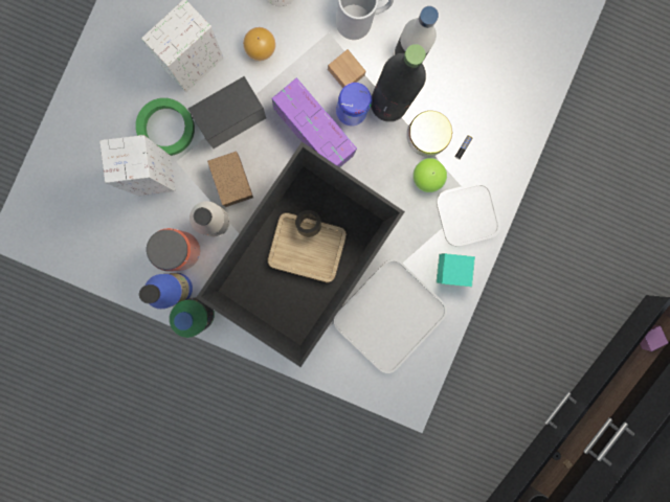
Out of the surface at (441, 299) and the bottle at (209, 219), which is closer in? -> the bottle at (209, 219)
Which is nearest the camera out of the surface at (444, 141) and the surface at (648, 227)? -> the surface at (444, 141)
How far would I have to move to get from the surface at (441, 299) to the bottle at (209, 219) in a straight line? -> 1.6 feet
What's the additional depth of the surface at (160, 361) compared with the surface at (376, 215)? -> 2.2 feet
